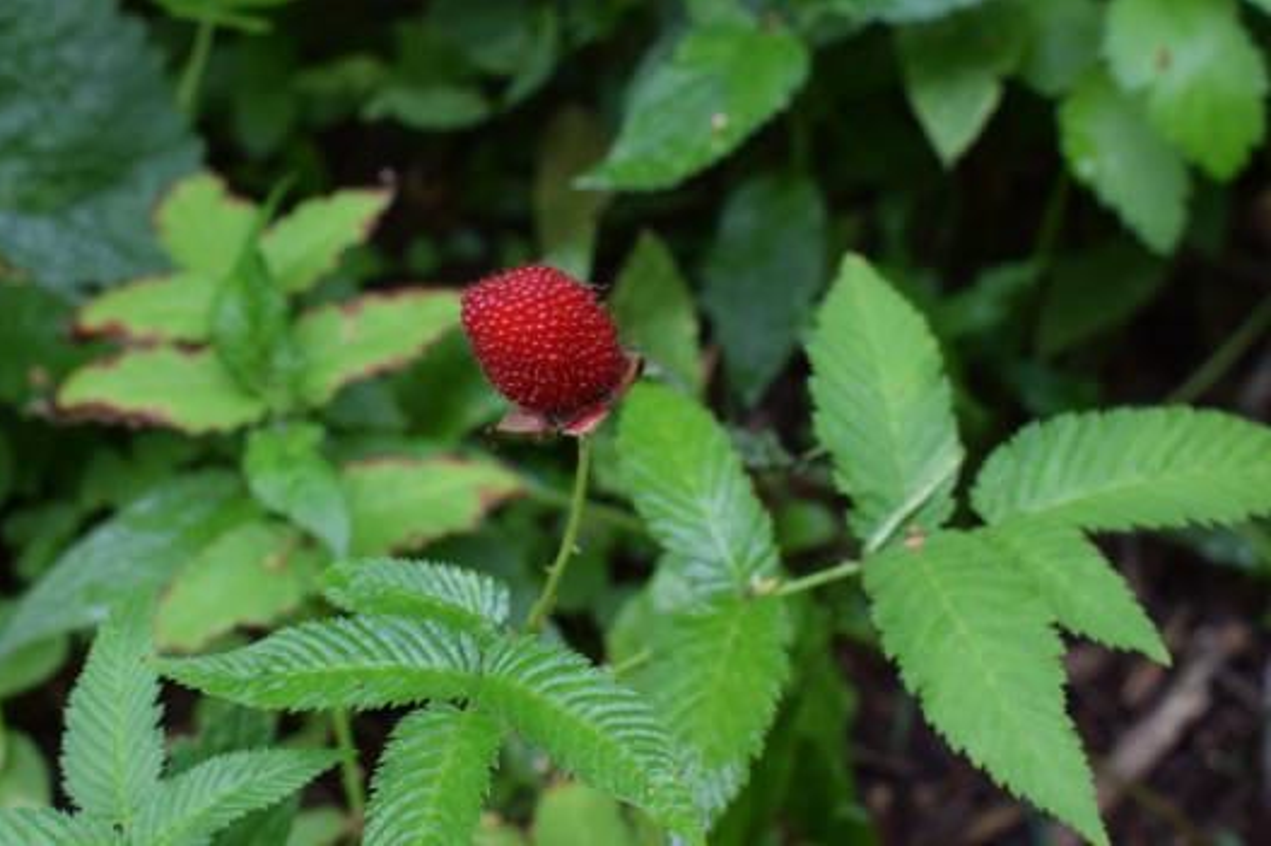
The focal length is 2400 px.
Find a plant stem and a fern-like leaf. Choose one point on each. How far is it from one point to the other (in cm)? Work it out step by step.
Plant stem: pixel (565, 541), depth ≈ 30.0 cm
Fern-like leaf: pixel (338, 666), depth ≈ 28.3 cm
Gap across the image ≈ 3.0 cm
Depth gap = 30.0 - 28.3 = 1.7 cm
Straight-line distance = sqrt(gap across the image^2 + depth gap^2) = sqrt(3.0^2 + 1.7^2) = 3.4 cm
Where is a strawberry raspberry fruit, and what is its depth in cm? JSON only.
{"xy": [543, 341], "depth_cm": 28.6}
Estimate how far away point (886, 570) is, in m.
0.320
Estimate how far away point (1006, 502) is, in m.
0.328
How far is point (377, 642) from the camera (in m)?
0.289
